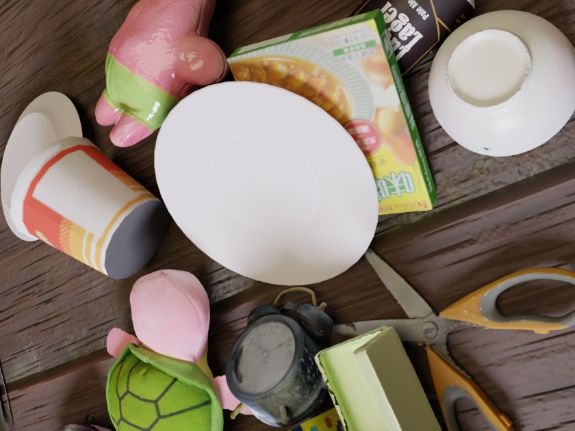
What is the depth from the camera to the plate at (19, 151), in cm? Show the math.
Edges: (65, 95), (7, 224)
Physical size parallel to the image plane ≈ 17.6 cm
Size in pixels = √((65 − 7)² + (224 − 95)²) = 141 px
Focal length ≈ 630 px
Depth = focal length × physical size / size in pixels = 630 × 17.6 / 141 = 78.6 cm
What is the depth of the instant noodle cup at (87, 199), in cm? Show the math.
Edges: (26, 165), (145, 265)
Physical size parallel to the image plane ≈ 16.7 cm
Size in pixels = √((145 − 26)² + (265 − 165)²) = 155 px
Depth = focal length × physical size / size in pixels = 630 × 16.7 / 155 = 67.9 cm
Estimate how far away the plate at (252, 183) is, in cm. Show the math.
Edges: (156, 183), (375, 183)
Physical size parallel to the image plane ≈ 19.3 cm
Size in pixels = 375 − 156 = 219 px
Depth = focal length × physical size / size in pixels = 630 × 19.3 / 219 = 55.5 cm
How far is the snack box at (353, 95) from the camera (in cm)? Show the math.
Edges: (325, 23), (384, 215)
Physical size parallel to the image plane ≈ 16.7 cm
Size in pixels = √((384 − 325)² + (215 − 23)²) = 201 px
Depth = focal length × physical size / size in pixels = 630 × 16.7 / 201 = 52.3 cm
